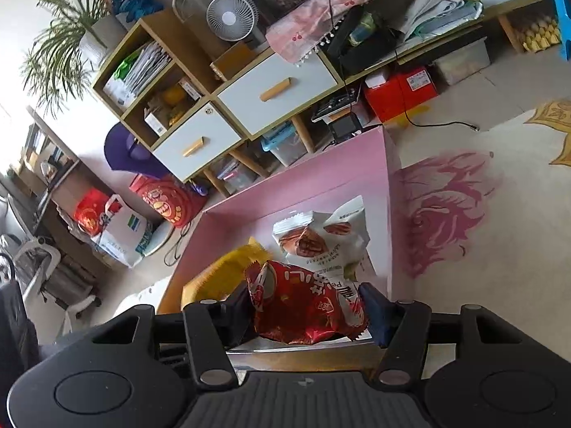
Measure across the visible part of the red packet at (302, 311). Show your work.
Real size ~ 3.1 cm
Edge pixels: (295, 343), (312, 272)
Size in pixels = sqrt((312 - 295)**2 + (343 - 272)**2) = 73 px
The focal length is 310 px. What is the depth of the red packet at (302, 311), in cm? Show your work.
Distance = focal length * real size / size in pixels = 310 * 3.1 / 73 = 13.2 cm
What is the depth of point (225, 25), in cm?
88.8
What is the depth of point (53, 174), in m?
1.482
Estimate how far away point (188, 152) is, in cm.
109.4
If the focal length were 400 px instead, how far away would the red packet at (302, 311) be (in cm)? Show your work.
Distance = focal length * real size / size in pixels = 400 * 3.1 / 73 = 17.0 cm
